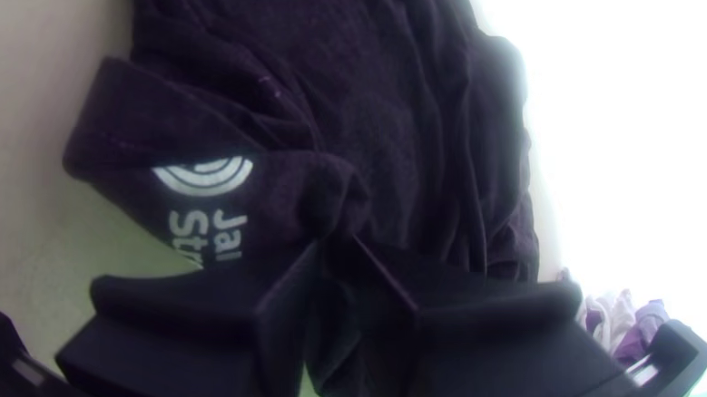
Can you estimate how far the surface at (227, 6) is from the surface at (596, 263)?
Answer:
approx 69.4 cm
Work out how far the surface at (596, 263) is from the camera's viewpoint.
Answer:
I'd estimate 47.6 cm.
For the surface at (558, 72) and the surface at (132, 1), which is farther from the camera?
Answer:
The surface at (558, 72).
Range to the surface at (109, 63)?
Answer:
It's roughly 8.0 cm from the lens.
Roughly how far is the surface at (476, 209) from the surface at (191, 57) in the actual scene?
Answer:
That's roughly 16.2 cm.
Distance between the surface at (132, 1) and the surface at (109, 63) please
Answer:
About 3.3 cm, straight-line.
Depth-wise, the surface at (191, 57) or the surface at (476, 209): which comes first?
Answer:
That's the surface at (191, 57).
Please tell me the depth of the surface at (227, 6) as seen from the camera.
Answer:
Around 11.2 cm.
